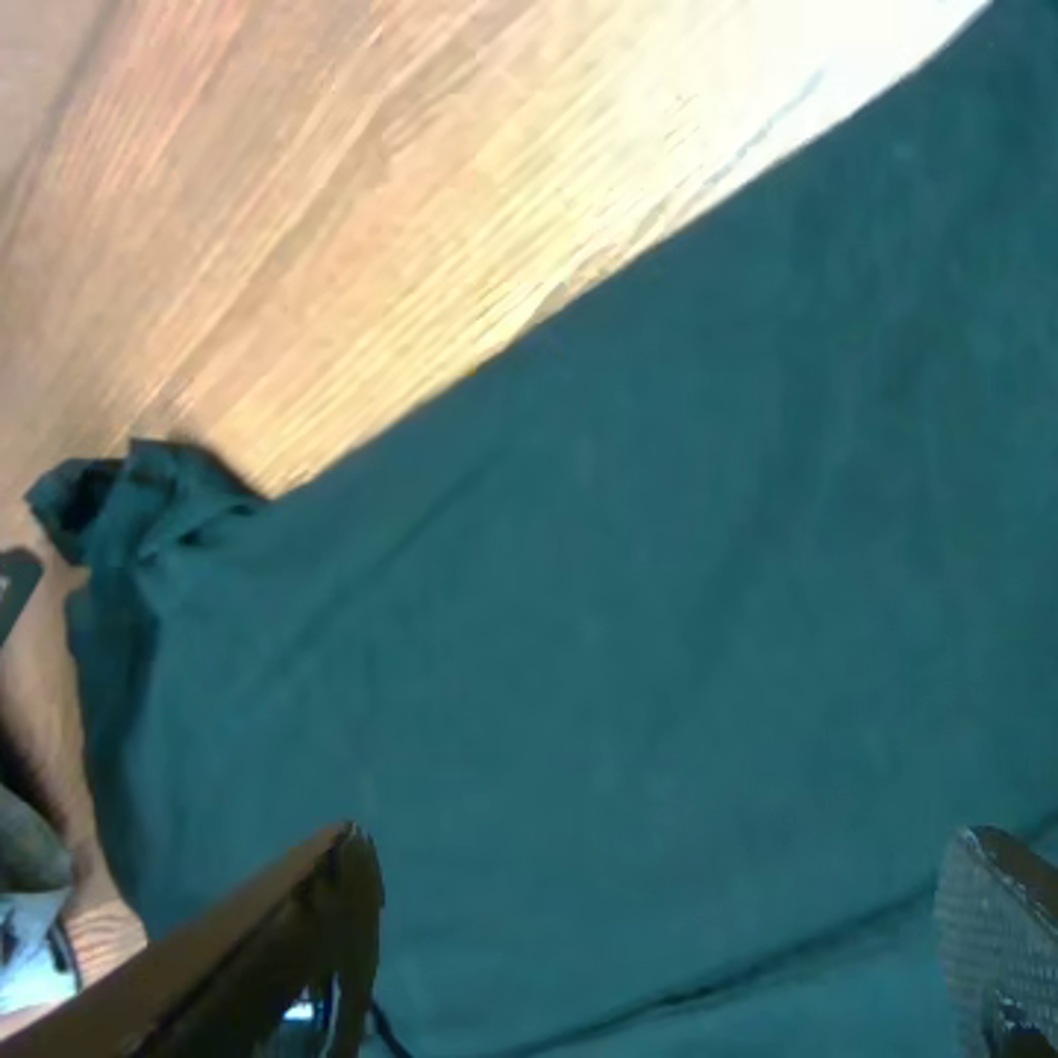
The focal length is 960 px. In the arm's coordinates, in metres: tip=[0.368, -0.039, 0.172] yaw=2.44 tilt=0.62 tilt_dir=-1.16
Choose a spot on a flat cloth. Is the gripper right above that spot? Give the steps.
Flat cloth: pixel (841, 504)
Going straight down, the gripper lands at: (1037, 562)
Error right in the image: about -0.054 m
Error up in the image: about 0.011 m
Image right, in the arm's axes = (cos(yaw), sin(yaw)) = (cos(2.44), sin(2.44)) = (-0.764, 0.645)
Image up, in the arm's axes = (-sin(yaw), cos(yaw)) = (-0.645, -0.764)
Move = error right * image right + error up * image up = -0.054 * (-0.764, 0.645) + 0.011 * (-0.645, -0.764) = (0.034, -0.043) m
Goal = tip + move = (0.368, -0.039) + (0.034, -0.043) = (0.402, -0.082) m
Length of the move = sqrt(0.034^2 + (-0.043)^2) = 0.055 m
Lined up (within 0.02 m)? 0.055 >= 0.02, so no
